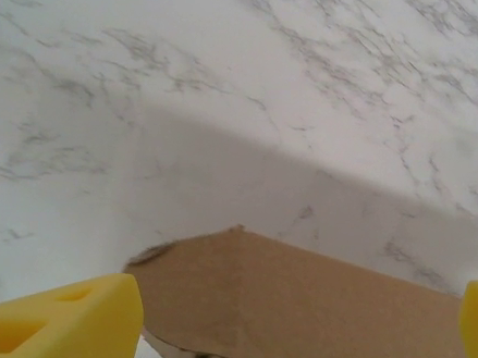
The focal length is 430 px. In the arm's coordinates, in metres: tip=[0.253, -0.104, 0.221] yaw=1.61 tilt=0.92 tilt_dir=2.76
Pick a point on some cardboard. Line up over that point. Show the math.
Cardboard: pixel (257, 318)
Spot straight below the gripper: (237, 298)
Gap right in the picture ≈ 0.007 m
Gap up in the picture ≈ -0.006 m
Picture right, in the arm's axes = (cos(yaw), sin(yaw)) = (cos(1.61), sin(1.61)) = (-0.039, 0.999)
Picture up, in the arm's axes = (-sin(yaw), cos(yaw)) = (-0.999, -0.039)
Move = gap right × picture right + gap up × picture up = 0.007 × (-0.039, 0.999) + (-0.006) × (-0.999, -0.039) = (0.006, 0.007) m
Target = tip + move = (0.253, -0.104) + (0.006, 0.007) = (0.259, -0.097) m
Length of the move = √(0.006² + 0.007²) = 0.009 m
Lined up before moving (within 0.02 m)? 0.009 < 0.02, so yes
